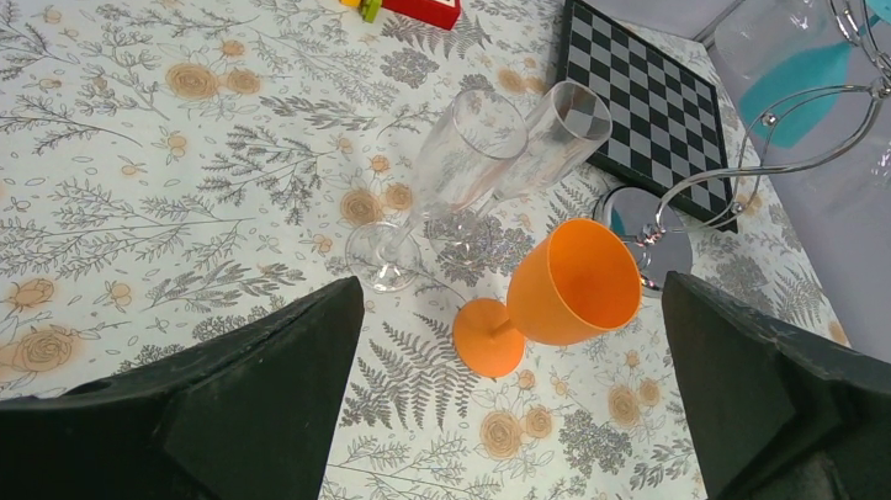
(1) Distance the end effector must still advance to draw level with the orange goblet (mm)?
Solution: 101
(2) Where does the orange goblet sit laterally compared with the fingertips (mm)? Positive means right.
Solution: +22
